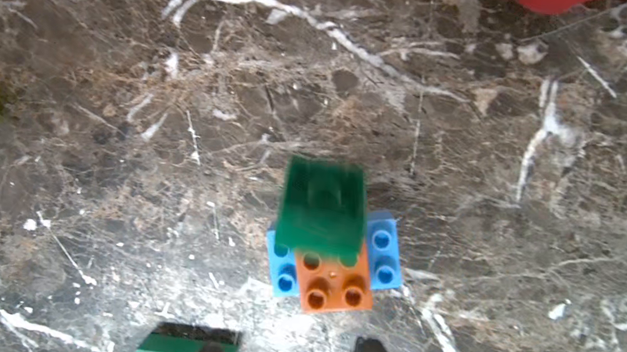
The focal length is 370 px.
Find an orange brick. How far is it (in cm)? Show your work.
Position in the image: (334, 287)
Endpoints: (298, 283), (369, 276)
Span in the image = sqrt((369 - 298)**2 + (283 - 276)**2) = 71 px
Physical span ~ 3.2 cm
Depth = focal length * physical span / span in the image = 370 * 3.2 / 71 = 16.7 cm
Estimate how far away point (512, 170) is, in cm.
22.9
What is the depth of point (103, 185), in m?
0.259
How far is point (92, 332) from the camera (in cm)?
26.5
